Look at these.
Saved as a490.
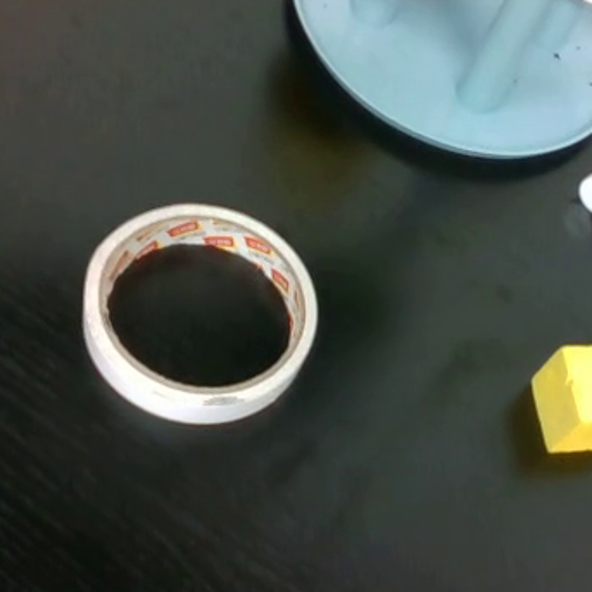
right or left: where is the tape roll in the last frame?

Left.

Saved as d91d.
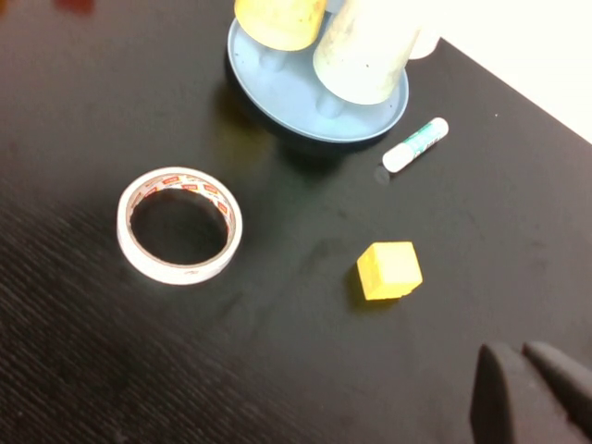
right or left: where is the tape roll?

Left.

